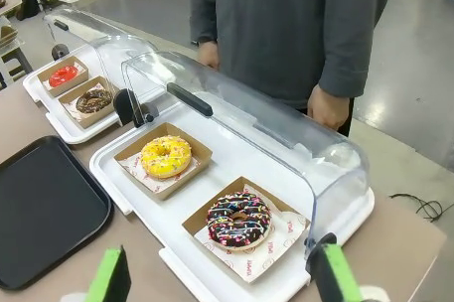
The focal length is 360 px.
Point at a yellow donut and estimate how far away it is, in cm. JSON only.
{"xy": [165, 156], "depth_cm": 62.7}
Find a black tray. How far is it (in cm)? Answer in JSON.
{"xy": [40, 208], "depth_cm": 63.3}
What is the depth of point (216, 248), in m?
0.492
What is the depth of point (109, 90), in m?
0.860
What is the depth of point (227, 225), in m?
0.502
